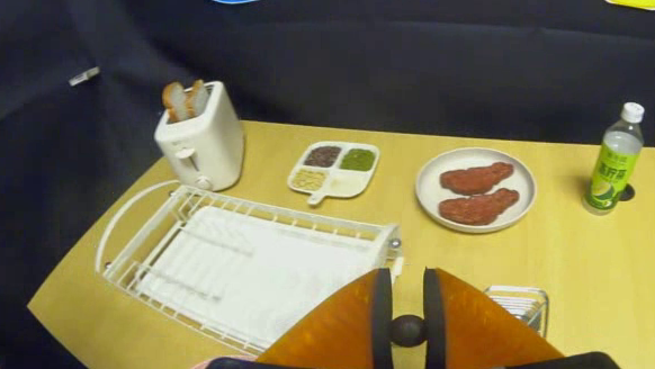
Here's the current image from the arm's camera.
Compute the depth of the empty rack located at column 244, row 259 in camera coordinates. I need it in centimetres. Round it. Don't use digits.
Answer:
Fifty-six centimetres.
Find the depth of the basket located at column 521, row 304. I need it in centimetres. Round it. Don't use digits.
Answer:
Thirty-six centimetres.
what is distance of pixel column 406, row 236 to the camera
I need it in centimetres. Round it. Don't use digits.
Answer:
Fifty-four centimetres.
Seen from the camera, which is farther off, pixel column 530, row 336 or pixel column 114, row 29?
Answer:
Pixel column 114, row 29.
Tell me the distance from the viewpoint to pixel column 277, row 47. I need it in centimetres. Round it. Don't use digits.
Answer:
Seventy-eight centimetres.
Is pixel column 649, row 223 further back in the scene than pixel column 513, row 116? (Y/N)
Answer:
N.
